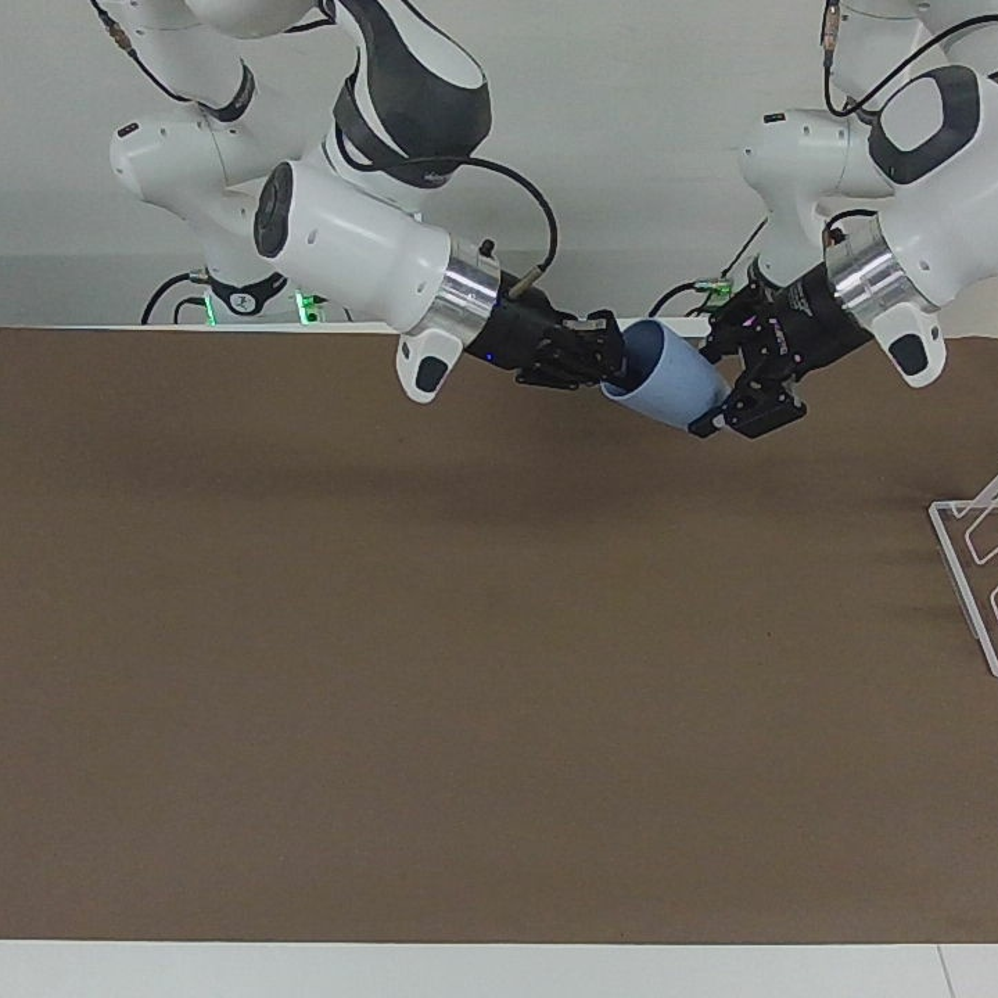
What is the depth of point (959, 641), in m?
0.965
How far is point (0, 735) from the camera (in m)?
0.886
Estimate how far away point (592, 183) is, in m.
1.766
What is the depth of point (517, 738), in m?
0.894
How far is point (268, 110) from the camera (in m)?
1.095
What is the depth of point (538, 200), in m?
1.785
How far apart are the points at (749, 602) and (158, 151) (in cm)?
90.9
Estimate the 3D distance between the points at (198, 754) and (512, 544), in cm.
41.5
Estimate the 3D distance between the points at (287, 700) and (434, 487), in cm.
31.8
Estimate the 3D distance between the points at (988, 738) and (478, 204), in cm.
136.5
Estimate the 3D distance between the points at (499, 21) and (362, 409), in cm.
81.0
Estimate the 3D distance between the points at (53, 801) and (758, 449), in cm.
90.5
